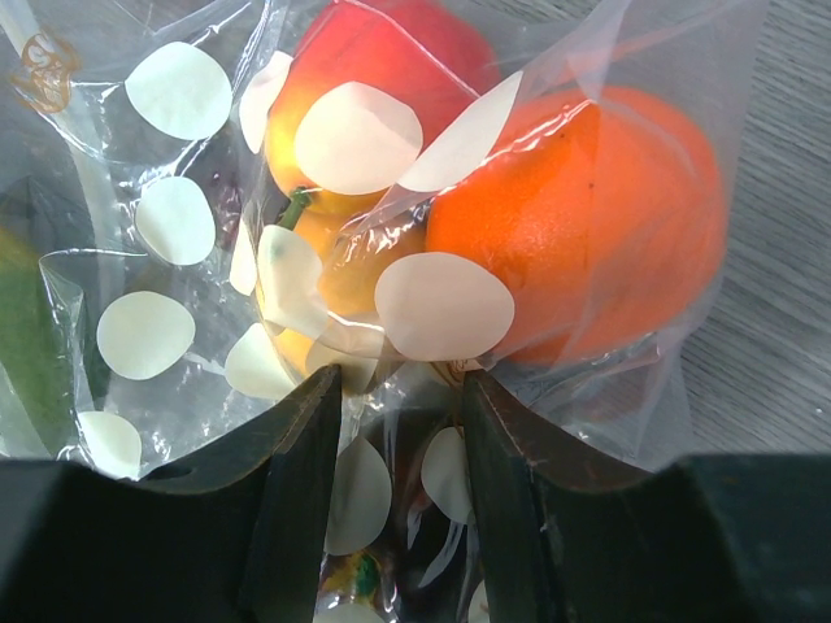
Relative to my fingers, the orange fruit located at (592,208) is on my right.
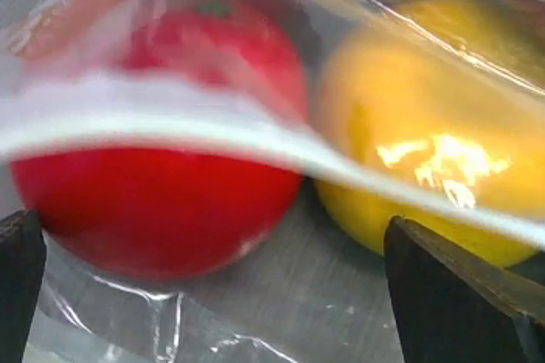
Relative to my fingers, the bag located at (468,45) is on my right.
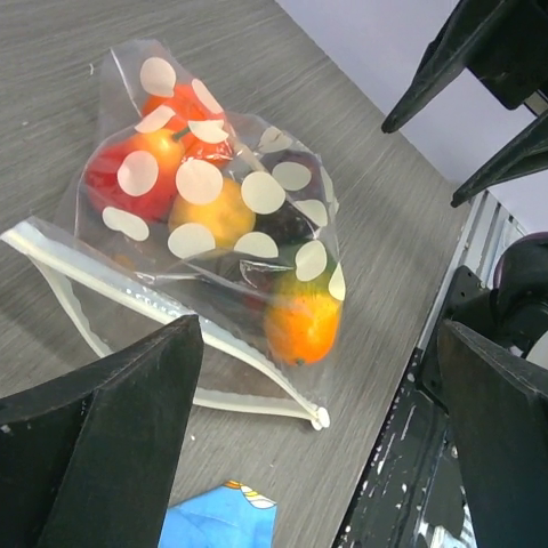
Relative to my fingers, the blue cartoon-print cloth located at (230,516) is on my left.
